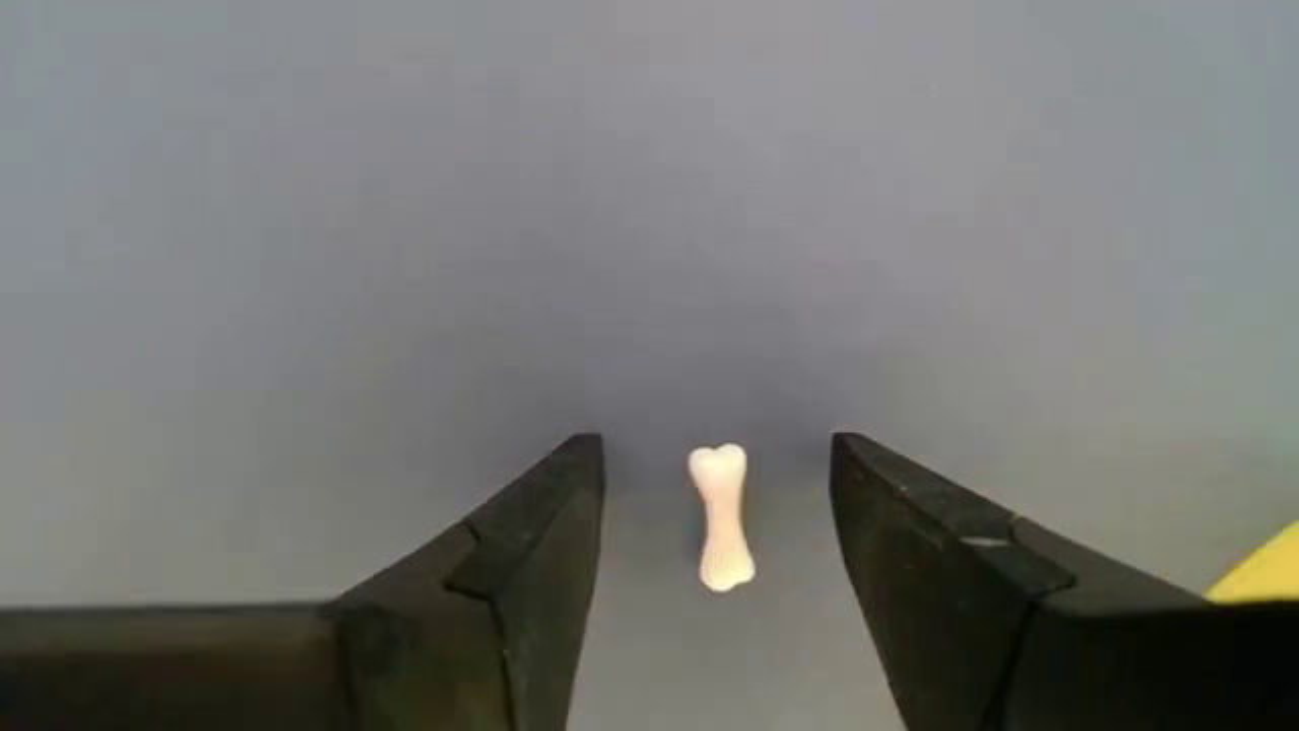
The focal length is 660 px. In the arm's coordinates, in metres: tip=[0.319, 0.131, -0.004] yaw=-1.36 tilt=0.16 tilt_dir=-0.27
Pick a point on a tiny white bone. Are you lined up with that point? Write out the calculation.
Tiny white bone: at (719, 466)
Spot straight below the gripper: (710, 473)
Error right in the image ≈ 0.001 m
Error up in the image ≈ 0.001 m
Image right, in the arm's axes = (cos(yaw), sin(yaw)) = (cos(-1.36), sin(-1.36)) = (0.209, -0.978)
Image up, in the arm's axes = (-sin(yaw), cos(yaw)) = (0.978, 0.209)
Move = error right × image right + error up × image up = 0.001 × (0.209, -0.978) + 0.001 × (0.978, 0.209) = (0.001, -0.001) m
Goal = tip + move = (0.319, 0.131) + (0.001, -0.001) = (0.320, 0.130) m
Length of the move = √(0.001² + (-0.001)²) = 0.001 m
Lined up (within 0.02 m)? 0.001 < 0.02, so yes
